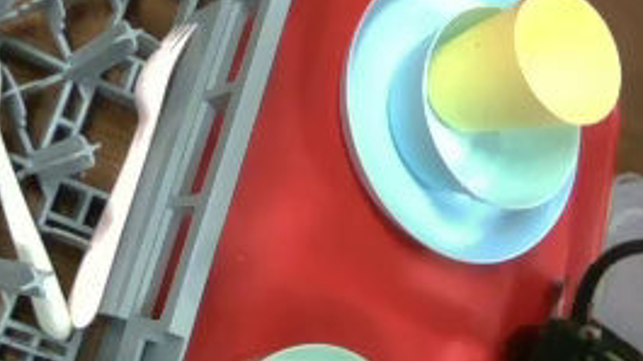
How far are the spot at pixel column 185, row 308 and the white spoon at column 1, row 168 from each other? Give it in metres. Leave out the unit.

0.11

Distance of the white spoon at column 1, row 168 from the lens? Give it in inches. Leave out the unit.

13

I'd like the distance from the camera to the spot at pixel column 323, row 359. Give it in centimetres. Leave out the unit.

43

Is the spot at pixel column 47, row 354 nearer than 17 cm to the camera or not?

no

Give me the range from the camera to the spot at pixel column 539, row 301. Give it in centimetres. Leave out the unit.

55

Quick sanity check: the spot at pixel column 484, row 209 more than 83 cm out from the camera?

no

